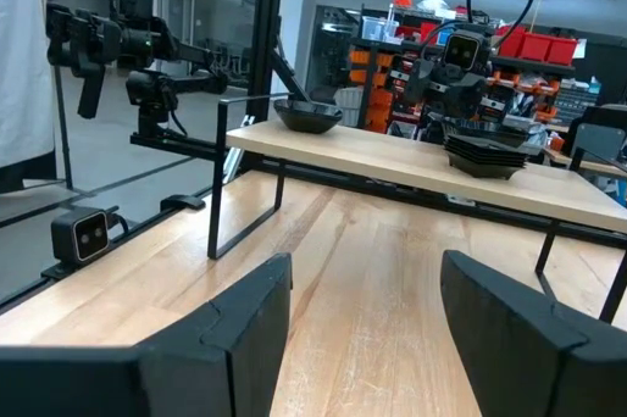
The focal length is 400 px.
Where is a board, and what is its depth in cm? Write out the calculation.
Pixel: (422, 161)
Edge pixels: (249, 126), (626, 209)
Size in pixels = √((626 - 249)² + (209 - 126)²) = 386 px
Real size ≈ 39.4 cm
Distance = focal length × real size / size in pixels = 400 × 39.4 / 386 = 40.8 cm
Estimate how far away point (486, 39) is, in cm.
55.1
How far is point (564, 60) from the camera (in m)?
2.04
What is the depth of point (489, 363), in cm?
7.9
